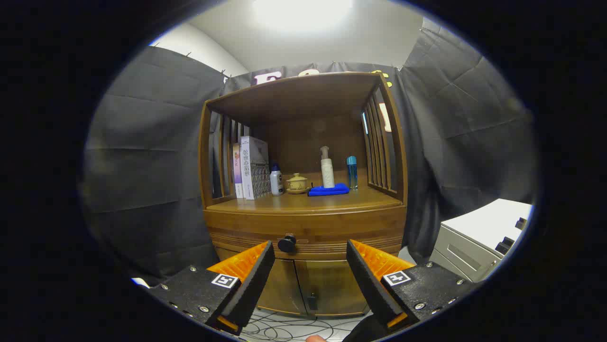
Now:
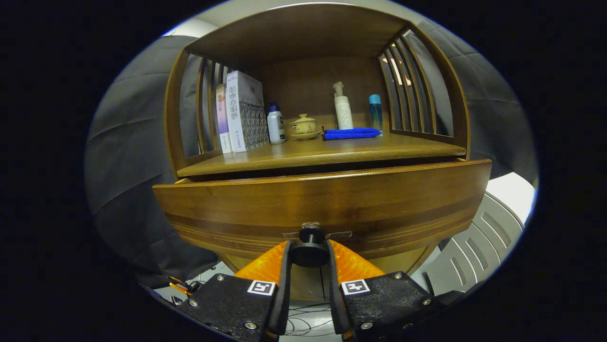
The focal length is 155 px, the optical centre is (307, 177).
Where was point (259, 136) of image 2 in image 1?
[263, 188]
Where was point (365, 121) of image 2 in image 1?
[346, 177]
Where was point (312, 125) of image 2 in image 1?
[302, 183]
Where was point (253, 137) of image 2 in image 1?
[259, 189]
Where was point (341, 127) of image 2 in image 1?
[324, 184]
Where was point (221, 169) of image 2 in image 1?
[236, 212]
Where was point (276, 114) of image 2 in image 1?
[276, 173]
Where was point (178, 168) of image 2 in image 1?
[206, 206]
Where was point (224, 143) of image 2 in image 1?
[238, 191]
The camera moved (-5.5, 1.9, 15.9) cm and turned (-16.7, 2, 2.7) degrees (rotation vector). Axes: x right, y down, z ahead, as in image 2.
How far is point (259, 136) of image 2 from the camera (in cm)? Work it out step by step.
Same point in image 1: (263, 188)
Lens distortion: too large to triangulate
Depth by eye ≈ 40.9 cm
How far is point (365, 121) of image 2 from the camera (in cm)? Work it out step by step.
Same point in image 1: (346, 177)
Lens distortion: too large to triangulate
Depth by eye ≈ 47.5 cm
